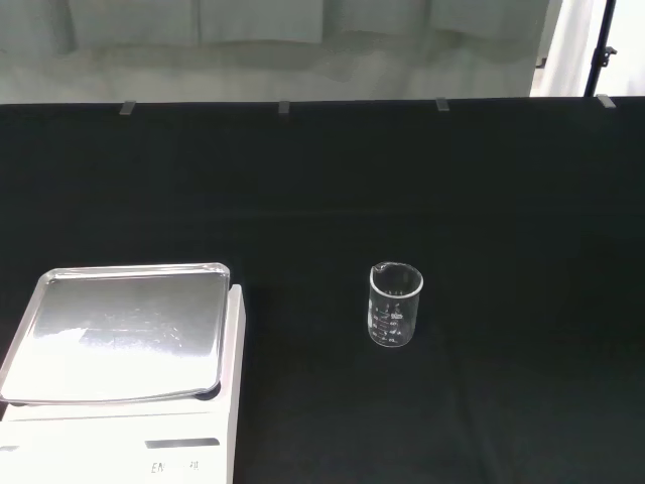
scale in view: Yes
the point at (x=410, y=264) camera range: 73.7 centimeters
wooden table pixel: Not in the image
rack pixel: No rack in view
